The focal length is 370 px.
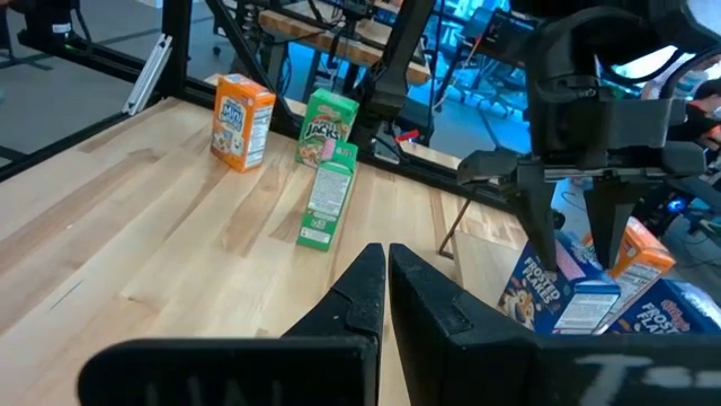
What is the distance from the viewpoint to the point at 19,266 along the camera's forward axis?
325mm

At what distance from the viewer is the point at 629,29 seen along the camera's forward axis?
258 mm

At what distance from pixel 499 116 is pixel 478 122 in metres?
0.489

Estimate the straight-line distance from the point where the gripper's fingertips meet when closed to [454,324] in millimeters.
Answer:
47

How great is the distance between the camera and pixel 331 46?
177.6cm

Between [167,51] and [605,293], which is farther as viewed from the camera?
[167,51]

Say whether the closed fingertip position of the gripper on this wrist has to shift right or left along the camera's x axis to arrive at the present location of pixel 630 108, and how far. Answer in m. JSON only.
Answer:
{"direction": "right", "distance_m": 0.169}

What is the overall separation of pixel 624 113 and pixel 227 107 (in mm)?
468

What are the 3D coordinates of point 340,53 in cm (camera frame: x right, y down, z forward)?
(-9.3, -70.6, 176.3)

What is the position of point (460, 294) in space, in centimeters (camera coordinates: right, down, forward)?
(2.0, 1.9, 7.4)

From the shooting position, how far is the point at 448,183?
718 millimetres

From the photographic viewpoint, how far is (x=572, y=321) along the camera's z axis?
0.303 meters

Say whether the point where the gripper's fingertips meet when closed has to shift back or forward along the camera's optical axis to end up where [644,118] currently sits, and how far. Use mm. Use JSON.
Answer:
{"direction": "forward", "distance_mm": 133}

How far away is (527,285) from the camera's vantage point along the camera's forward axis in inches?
13.65

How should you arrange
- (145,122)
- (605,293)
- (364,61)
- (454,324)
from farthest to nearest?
1. (364,61)
2. (145,122)
3. (605,293)
4. (454,324)

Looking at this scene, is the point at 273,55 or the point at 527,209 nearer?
the point at 527,209

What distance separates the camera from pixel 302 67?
8.101 ft

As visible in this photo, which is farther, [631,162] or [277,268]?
[277,268]

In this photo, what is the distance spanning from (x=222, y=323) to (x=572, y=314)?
0.306 m

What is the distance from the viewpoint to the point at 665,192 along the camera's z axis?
9.137ft

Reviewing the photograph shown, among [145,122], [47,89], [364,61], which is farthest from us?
[47,89]

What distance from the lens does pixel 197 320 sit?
0.337 m

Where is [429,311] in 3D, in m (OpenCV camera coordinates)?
(0.013, 0.020, 0.067)

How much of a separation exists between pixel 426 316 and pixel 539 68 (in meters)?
0.307

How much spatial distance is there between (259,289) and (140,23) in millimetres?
3962

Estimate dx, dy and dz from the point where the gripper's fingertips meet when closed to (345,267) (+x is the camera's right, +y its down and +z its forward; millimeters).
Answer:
(-29, 64, 347)

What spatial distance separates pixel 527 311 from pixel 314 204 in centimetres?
24.7
